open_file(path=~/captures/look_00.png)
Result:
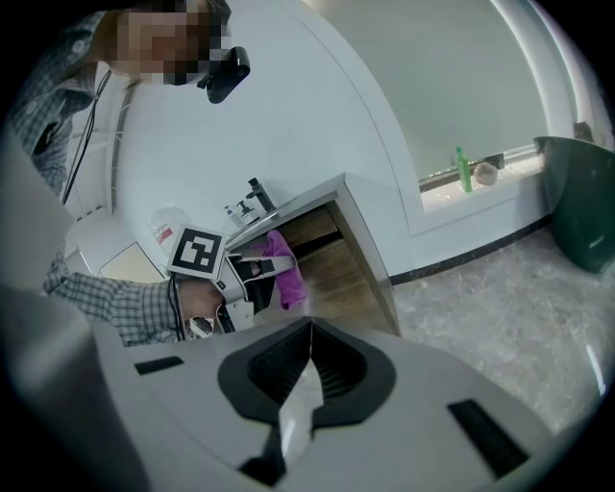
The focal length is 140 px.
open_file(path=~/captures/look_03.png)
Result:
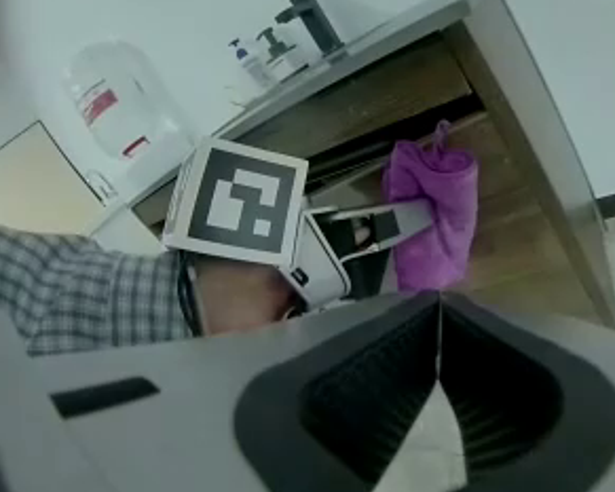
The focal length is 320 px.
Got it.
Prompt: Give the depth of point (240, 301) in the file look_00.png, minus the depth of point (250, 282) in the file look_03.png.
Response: -0.042 m

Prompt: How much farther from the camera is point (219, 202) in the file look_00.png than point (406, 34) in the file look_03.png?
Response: 0.676 m

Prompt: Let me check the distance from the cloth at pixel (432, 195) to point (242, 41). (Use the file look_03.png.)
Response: about 0.844 m

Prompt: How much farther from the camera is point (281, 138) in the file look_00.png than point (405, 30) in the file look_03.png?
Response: 0.416 m

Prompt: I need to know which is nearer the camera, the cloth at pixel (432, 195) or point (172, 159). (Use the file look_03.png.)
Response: the cloth at pixel (432, 195)

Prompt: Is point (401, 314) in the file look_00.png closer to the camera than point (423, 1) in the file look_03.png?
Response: no

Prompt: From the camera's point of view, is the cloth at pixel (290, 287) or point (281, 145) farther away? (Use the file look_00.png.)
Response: point (281, 145)

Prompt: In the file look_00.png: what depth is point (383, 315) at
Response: about 0.349 m

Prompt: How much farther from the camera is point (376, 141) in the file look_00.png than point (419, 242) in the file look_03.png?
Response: 0.245 m

